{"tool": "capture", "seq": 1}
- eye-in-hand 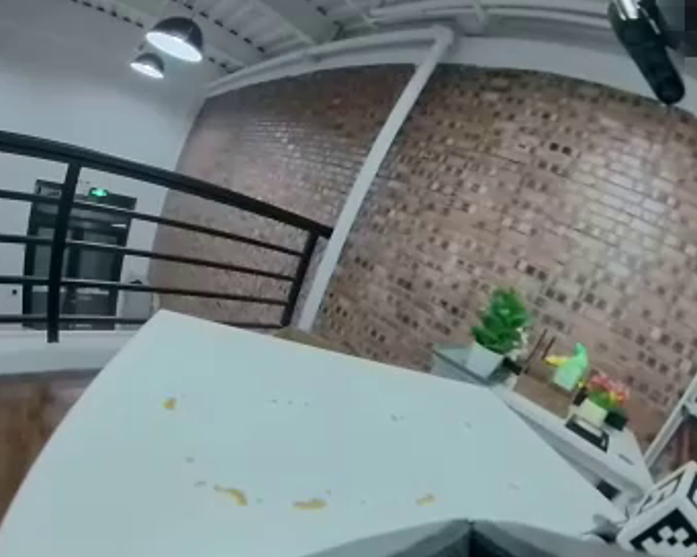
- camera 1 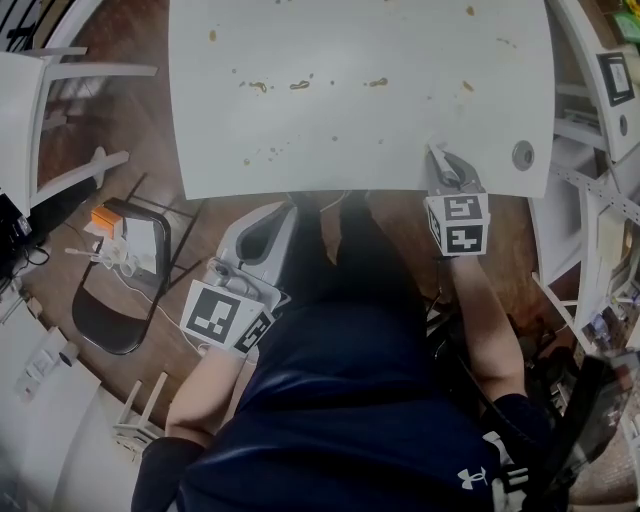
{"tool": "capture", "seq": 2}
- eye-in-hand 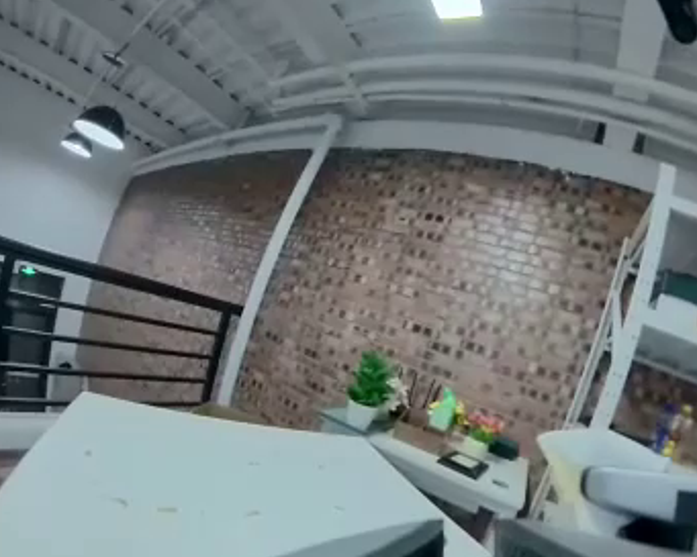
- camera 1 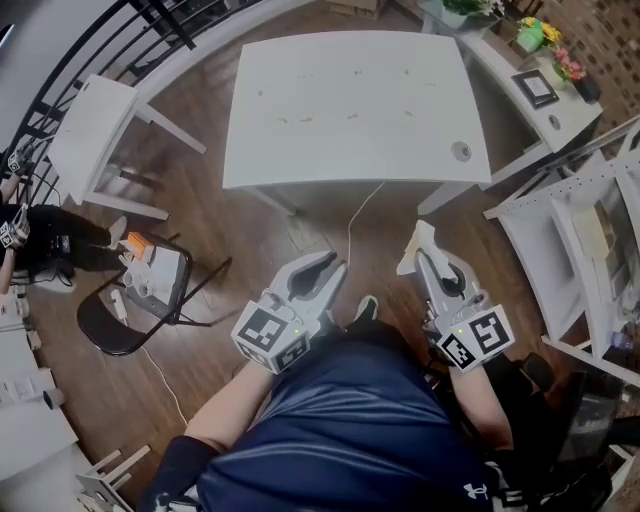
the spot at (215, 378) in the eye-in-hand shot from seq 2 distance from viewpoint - 245.0 cm.
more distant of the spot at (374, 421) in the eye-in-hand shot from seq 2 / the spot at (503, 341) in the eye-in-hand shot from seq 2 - The spot at (503, 341) in the eye-in-hand shot from seq 2.
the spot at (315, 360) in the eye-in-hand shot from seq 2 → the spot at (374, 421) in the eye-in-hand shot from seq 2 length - 89.3 cm.
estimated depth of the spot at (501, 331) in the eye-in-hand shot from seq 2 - 139.3 cm.
